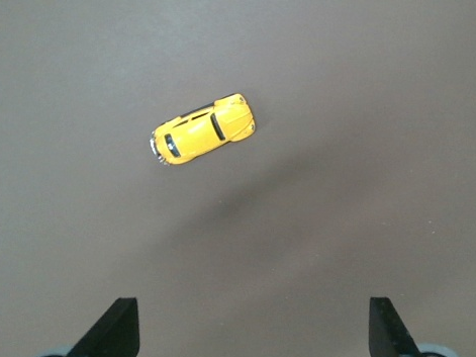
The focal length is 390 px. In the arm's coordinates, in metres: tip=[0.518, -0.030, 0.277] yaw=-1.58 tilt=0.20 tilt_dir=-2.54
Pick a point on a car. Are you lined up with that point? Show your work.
Car: pixel (204, 129)
Spot straight below the gripper: (240, 151)
Offset right in the picture ≈ -0.035 m
Offset up in the picture ≈ 0.032 m
Picture right, in the arm's axes = (cos(yaw), sin(yaw)) = (cos(-1.58), sin(-1.58)) = (-0.009, -1.000)
Picture up, in the arm's axes = (-sin(yaw), cos(yaw)) = (1.000, -0.009)
Move = offset right × picture right + offset up × picture up = -0.035 × (-0.009, -1.000) + 0.032 × (1.000, -0.009) = (0.032, 0.035) m
Target = tip + move = (0.518, -0.030) + (0.032, 0.035) = (0.550, 0.005) m
Length of the move = √(0.032² + 0.035²) = 0.047 m
Lined up (within 0.02 m)? 0.047 ≥ 0.02, so no
